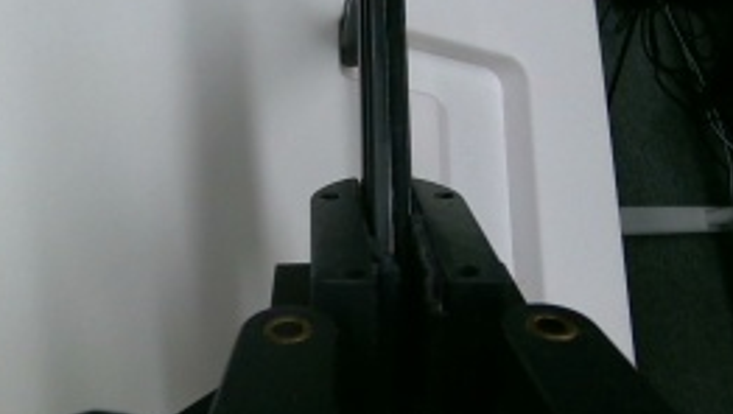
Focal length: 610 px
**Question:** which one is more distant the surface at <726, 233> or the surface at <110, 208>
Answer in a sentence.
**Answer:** When the surface at <726, 233> and the surface at <110, 208> are compared by camera distance, the farther is the surface at <726, 233>.

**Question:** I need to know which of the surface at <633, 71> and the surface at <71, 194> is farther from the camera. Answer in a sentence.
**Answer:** Measured from the camera, the farther of the surface at <633, 71> and the surface at <71, 194> is the surface at <633, 71>.

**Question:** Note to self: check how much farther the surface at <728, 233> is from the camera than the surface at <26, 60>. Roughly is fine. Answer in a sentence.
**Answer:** Seen from the camera, the surface at <728, 233> lies further off than the surface at <26, 60> by about 5 ft.

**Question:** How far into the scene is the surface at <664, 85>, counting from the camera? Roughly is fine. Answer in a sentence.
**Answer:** The range from the camera to the surface at <664, 85> is 5 ft.

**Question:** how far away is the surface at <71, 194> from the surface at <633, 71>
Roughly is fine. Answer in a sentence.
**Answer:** The direct distance between the surface at <633, 71> and the surface at <71, 194> works out to 5 ft.

